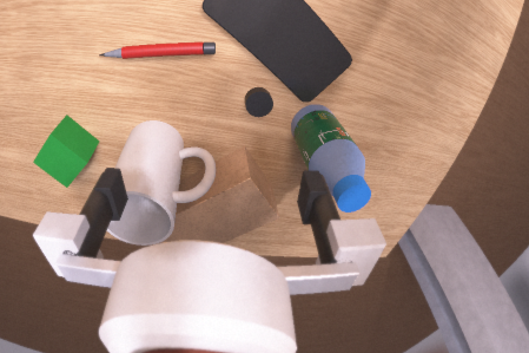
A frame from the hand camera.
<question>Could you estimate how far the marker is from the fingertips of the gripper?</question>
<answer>About 161 mm.</answer>
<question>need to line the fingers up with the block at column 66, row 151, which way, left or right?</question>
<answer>Left.</answer>
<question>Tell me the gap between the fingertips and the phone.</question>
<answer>About 176 mm.</answer>
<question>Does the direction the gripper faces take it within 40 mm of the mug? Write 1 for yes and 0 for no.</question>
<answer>0</answer>
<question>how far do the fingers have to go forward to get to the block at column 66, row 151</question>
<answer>About 112 mm.</answer>
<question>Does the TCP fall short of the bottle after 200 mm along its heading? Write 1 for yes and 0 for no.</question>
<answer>0</answer>
